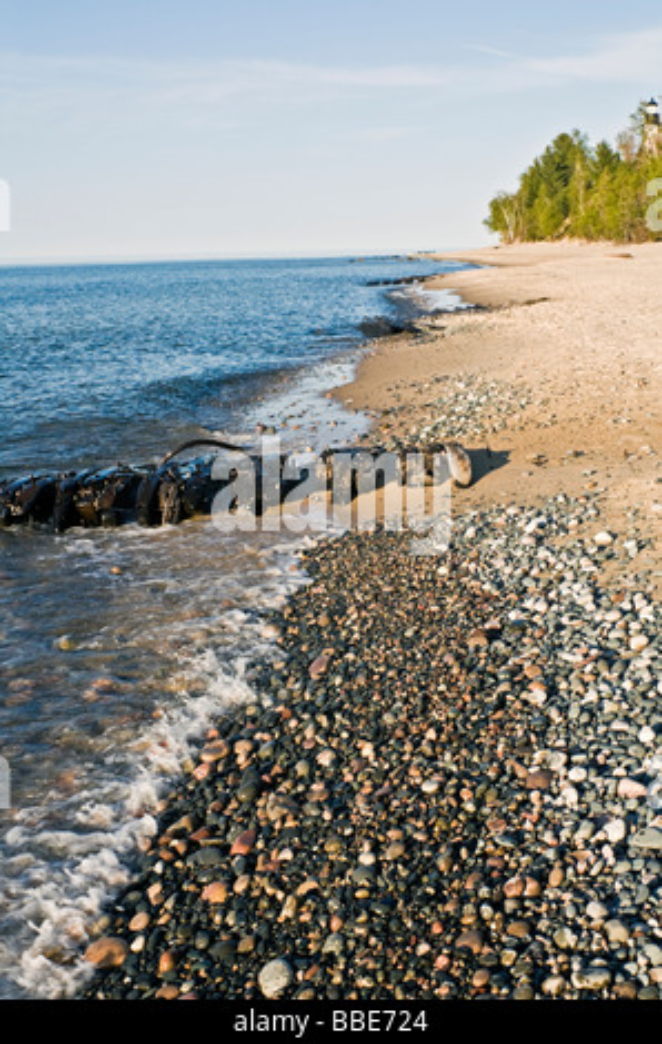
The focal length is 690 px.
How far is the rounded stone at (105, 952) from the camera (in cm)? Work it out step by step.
Edges: (85, 952), (127, 952)
True size ≈ 24.7 cm
Size in the image = 127 − 85 = 42 px
Distance from the camera = focal length × true size ÷ size in the image = 690 × 24.7 ÷ 42 = 405.8 cm
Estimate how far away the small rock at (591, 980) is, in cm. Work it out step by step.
Edges: (572, 979), (610, 979)
True size ≈ 19.0 cm
Size in the image = 610 − 572 = 38 px
Distance from the camera = focal length × true size ÷ size in the image = 690 × 19.0 ÷ 38 = 345.0 cm
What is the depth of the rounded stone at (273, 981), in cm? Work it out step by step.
Edges: (275, 959), (275, 998)
True size ≈ 21.6 cm
Size in the image = 998 − 959 = 39 px
Distance from the camera = focal length × true size ÷ size in the image = 690 × 21.6 ÷ 39 = 382.2 cm
